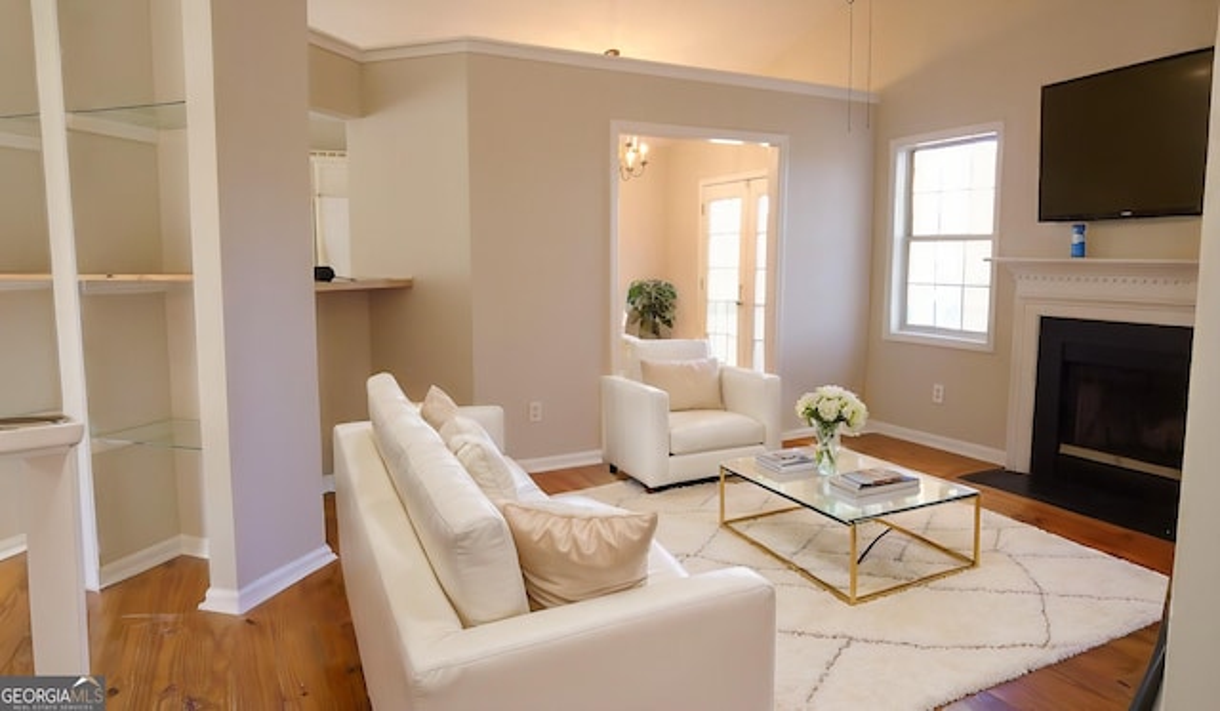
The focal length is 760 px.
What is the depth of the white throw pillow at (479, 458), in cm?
206.4
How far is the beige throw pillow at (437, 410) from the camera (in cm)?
271.5
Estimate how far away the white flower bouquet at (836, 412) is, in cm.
336.1
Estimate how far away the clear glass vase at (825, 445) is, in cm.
344.9
